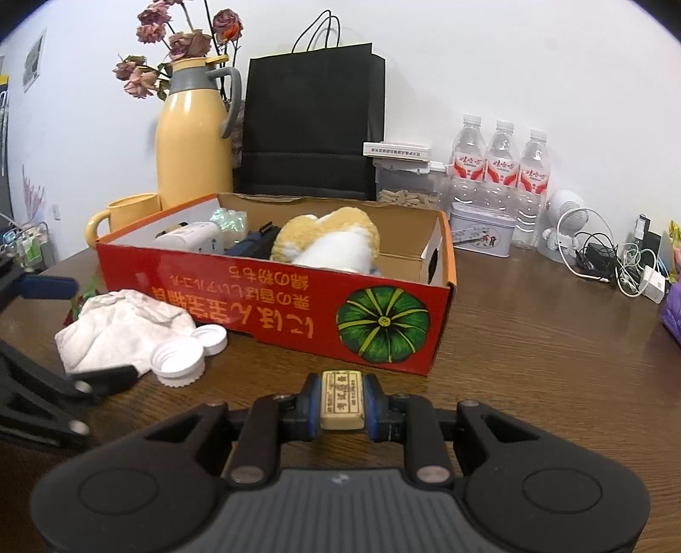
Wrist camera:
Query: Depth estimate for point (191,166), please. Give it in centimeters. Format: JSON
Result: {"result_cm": 43.6}
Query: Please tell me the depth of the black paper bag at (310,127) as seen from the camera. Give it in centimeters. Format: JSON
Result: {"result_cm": 48.8}
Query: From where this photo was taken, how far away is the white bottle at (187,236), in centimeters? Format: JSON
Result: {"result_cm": 26.6}
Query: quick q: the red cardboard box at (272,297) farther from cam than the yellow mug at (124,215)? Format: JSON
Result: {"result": false}
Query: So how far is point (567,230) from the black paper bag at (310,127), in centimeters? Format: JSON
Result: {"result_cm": 50.1}
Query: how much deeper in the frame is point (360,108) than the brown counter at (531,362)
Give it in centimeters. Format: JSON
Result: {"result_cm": 20.7}
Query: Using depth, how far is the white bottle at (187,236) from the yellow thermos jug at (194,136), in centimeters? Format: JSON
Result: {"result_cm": 27.0}
